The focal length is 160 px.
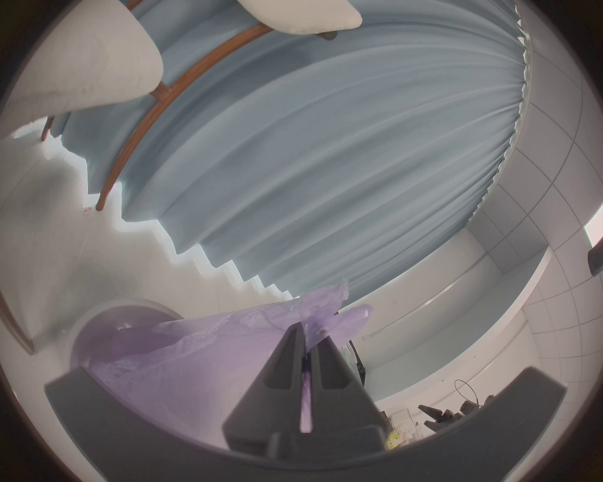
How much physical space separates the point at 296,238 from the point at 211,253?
0.379 m

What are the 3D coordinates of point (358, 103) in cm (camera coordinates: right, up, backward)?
(16.6, 40.7, -36.9)

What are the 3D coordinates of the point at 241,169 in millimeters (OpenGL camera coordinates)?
(-173, 207, -426)

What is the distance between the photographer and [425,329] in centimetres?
181.9

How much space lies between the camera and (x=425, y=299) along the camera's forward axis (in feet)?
6.535

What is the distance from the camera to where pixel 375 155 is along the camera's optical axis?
519 millimetres

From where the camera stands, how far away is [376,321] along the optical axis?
218.5 cm

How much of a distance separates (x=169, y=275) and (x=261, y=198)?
0.418 m

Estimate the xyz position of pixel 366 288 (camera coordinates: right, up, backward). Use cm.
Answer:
(86.1, -61.7, -201.9)

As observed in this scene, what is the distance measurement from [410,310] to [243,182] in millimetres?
2680

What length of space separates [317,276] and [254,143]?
95.3 centimetres

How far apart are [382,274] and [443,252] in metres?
1.377

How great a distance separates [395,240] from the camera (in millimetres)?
1191

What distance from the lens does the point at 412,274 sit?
2.222 meters

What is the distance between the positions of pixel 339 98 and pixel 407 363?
9.093 feet

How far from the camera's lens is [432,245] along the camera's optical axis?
183.2cm

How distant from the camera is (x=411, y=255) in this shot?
67.44 inches

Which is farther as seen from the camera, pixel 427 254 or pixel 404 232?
pixel 427 254

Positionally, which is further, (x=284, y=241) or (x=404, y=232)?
(x=404, y=232)

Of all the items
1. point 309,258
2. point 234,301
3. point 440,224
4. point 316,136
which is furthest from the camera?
point 440,224

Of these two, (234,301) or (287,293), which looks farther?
(287,293)

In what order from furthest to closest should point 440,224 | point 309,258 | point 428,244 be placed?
1. point 428,244
2. point 440,224
3. point 309,258

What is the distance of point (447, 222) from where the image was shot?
1.448m
